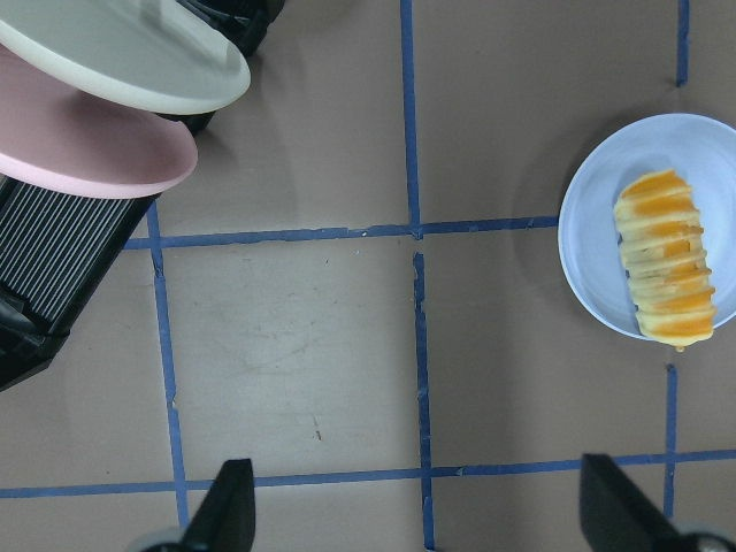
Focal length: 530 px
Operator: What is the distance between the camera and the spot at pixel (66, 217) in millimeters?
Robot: Its depth is about 456 mm.
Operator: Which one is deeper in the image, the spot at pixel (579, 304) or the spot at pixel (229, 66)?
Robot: The spot at pixel (579, 304), by depth.
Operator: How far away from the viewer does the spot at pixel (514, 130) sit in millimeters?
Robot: It's roughly 481 mm from the lens.
